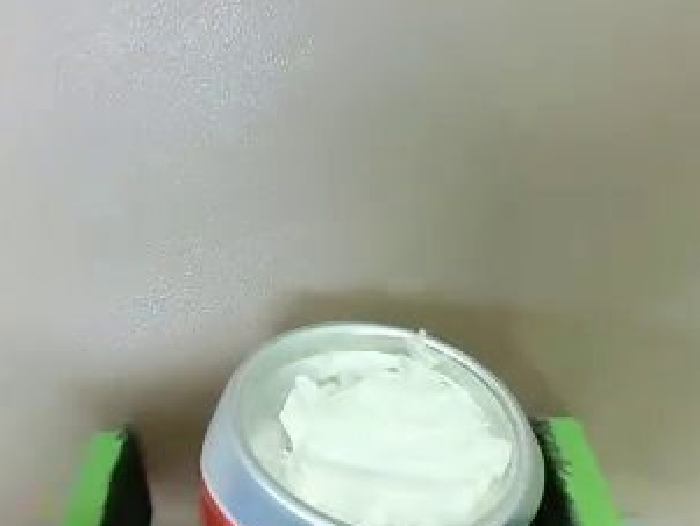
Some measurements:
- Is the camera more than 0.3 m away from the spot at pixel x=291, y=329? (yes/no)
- no
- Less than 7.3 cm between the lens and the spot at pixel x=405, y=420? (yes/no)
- no
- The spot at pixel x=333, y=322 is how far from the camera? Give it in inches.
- ~5.4 in
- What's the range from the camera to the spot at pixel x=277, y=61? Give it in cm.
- ~12.2 cm
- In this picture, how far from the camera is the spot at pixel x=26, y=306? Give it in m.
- ~0.139 m
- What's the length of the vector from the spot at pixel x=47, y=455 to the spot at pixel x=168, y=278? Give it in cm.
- ~4.8 cm
